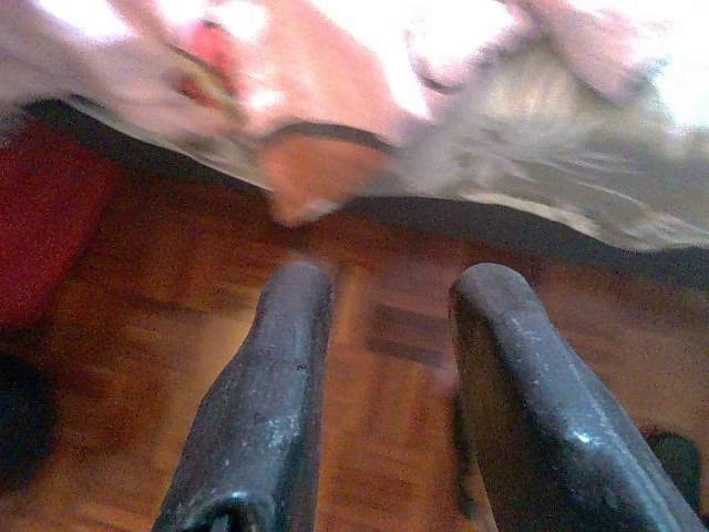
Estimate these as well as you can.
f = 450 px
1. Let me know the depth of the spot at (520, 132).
Depth: 30.0 cm.
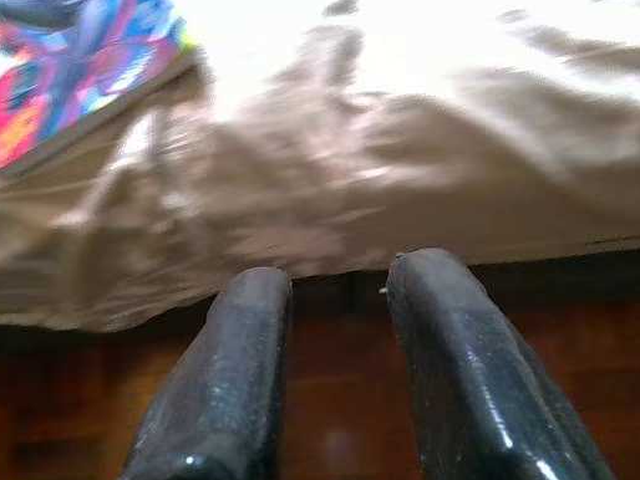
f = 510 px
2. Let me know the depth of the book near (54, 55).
Depth: 36.0 cm.
